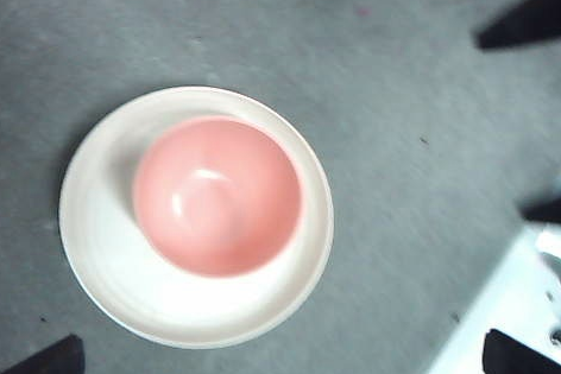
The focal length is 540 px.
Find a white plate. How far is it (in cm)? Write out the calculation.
Position in the image: (172, 306)
Endpoints: (60, 217), (332, 217)
Apparent size = 332 − 60 = 272 px
Actual size ≈ 20.6 cm
Distance = focal length × actual size ÷ apparent size = 540 × 20.6 ÷ 272 = 40.9 cm
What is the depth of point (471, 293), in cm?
48.1
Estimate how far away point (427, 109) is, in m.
0.508
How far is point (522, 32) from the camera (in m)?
0.167
